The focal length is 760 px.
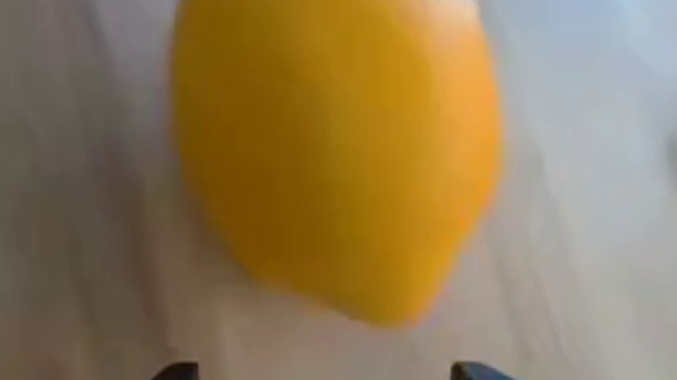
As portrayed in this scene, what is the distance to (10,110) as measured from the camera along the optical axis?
0.145 meters

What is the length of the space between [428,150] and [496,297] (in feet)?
0.216

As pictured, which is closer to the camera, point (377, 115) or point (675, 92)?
point (377, 115)

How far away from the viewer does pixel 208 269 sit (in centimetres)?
14.5

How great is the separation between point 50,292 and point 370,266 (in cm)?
5.9

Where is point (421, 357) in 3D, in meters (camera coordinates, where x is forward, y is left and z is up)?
(0.154, -0.017, -0.034)

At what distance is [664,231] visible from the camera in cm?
19.6

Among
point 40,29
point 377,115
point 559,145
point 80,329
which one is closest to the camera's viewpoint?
point 377,115

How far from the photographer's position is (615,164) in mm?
201

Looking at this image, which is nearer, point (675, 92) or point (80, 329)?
point (80, 329)

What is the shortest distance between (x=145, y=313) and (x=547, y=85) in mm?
122

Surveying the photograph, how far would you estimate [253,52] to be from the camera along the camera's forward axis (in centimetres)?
11.3

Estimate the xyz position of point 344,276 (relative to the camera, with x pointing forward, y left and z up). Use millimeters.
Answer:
(117, -1, -13)

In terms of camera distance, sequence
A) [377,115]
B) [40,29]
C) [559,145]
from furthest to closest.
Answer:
[559,145], [40,29], [377,115]

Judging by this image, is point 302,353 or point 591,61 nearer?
point 302,353

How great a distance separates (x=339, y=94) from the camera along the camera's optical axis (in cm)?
11.0

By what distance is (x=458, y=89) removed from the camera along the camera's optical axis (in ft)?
0.382

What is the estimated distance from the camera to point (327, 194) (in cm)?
11.2

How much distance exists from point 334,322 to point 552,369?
1.98 inches

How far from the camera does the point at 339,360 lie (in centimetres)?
14.7

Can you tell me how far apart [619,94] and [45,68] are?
14.8cm

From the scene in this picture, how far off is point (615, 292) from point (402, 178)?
9.2 cm

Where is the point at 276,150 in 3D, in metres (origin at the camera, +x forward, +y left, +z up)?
(0.114, 0.009, 0.006)
